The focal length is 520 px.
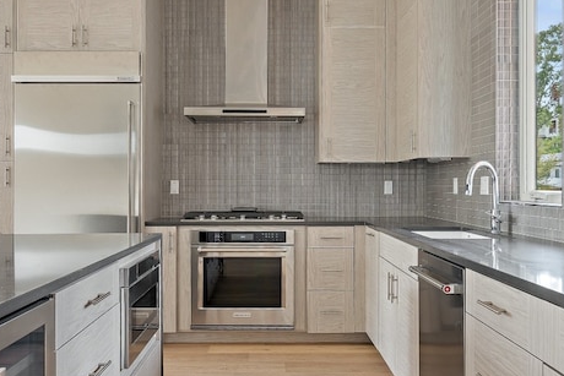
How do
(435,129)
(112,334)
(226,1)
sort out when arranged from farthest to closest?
(226,1), (435,129), (112,334)

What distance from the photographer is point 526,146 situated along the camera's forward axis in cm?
277

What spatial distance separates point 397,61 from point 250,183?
1.46m

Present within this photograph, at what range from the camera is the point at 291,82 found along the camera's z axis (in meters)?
4.21

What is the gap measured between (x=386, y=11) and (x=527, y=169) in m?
1.69

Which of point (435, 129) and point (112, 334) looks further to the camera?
point (435, 129)

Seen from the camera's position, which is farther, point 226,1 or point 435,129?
point 226,1

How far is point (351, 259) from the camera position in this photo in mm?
3693

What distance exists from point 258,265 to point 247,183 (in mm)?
819

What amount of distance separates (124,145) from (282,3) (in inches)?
68.5

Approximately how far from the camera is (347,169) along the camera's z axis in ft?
13.9

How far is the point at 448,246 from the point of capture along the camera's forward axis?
6.90 feet

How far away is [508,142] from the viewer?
9.34 ft

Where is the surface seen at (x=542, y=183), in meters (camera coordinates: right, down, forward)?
(1.30, -0.02, 2.64)

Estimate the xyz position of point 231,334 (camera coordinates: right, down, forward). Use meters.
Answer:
(-0.37, 1.06, 3.77)

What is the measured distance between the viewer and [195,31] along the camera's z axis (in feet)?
13.8

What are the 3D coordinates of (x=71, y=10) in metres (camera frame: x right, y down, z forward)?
(-1.45, -1.23, 3.61)

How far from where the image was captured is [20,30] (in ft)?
11.8

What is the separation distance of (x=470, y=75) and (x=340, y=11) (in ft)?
3.64

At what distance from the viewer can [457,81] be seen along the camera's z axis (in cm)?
326

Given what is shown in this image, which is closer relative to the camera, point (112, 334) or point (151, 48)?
point (112, 334)

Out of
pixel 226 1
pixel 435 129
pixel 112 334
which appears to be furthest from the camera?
pixel 226 1

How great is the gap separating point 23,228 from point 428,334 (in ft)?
9.04
